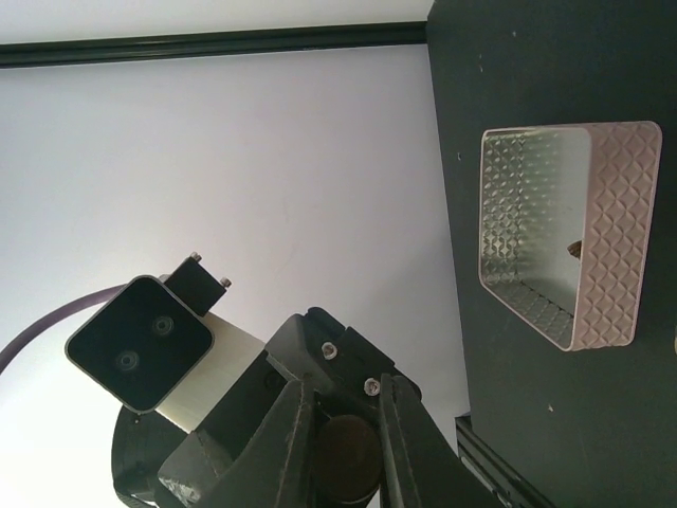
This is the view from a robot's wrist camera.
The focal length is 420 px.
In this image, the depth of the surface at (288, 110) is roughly 777 mm.
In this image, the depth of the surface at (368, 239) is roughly 770 mm.
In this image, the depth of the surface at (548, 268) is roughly 413 mm.
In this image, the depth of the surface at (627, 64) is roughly 295 mm.
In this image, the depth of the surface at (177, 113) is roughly 763 mm.
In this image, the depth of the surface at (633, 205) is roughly 284 mm.
